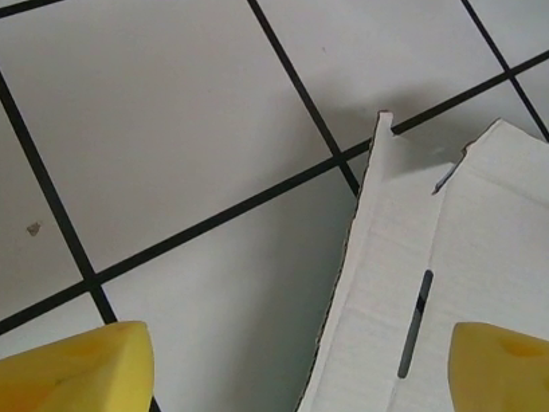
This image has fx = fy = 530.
the box seen at (510, 273) separation from fingertips - 15.1 cm
